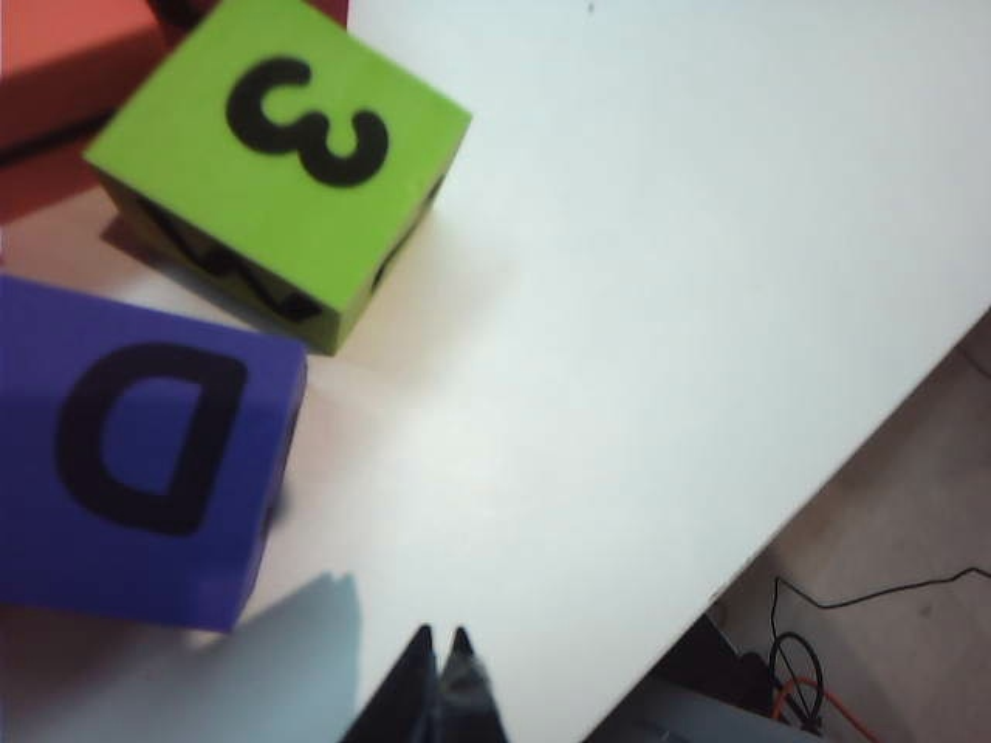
In the wrist camera view, aligning the jaws with the green block near [276, 158] takes a move of 3.4 cm to the left and 5.1 cm up.
Along the gripper's own axes, the orange block near [73, 58] is offset from the fingertips by 6.8 cm to the left, 6.8 cm up and 6.9 cm forward.
To be level with the green block near [276, 158], the gripper must still advance 6.7 cm.
